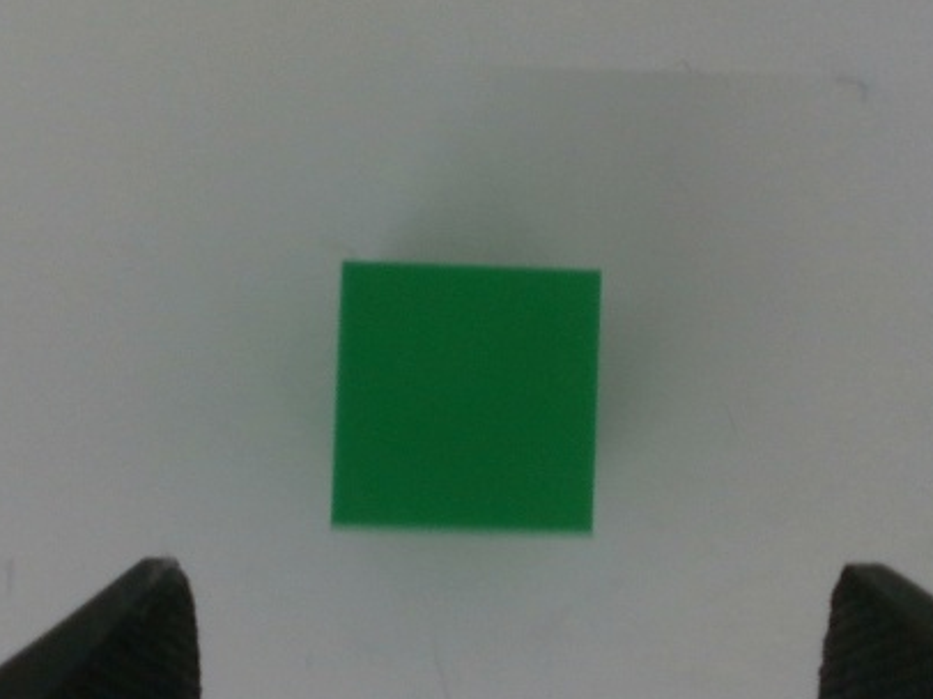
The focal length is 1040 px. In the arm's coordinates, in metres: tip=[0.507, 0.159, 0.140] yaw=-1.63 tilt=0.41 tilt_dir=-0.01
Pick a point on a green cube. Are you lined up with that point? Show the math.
Green cube: at (469, 396)
Going straight down, the gripper lands at: (497, 545)
Error right in the picture ≈ -0.005 m
Error up in the picture ≈ 0.028 m
Picture right, in the arm's axes = (cos(yaw), sin(yaw)) = (cos(-1.63), sin(-1.63)) = (-0.059, -0.998)
Picture up, in the arm's axes = (-sin(yaw), cos(yaw)) = (0.998, -0.059)
Move = error right × picture right + error up × picture up = -0.005 × (-0.059, -0.998) + 0.028 × (0.998, -0.059) = (0.028, 0.003) m
Goal = tip + move = (0.507, 0.159) + (0.028, 0.003) = (0.535, 0.162) m
Length of the move = √(0.028² + 0.003²) = 0.028 m
Lined up (within 0.02 m)? 0.028 ≥ 0.02, so no
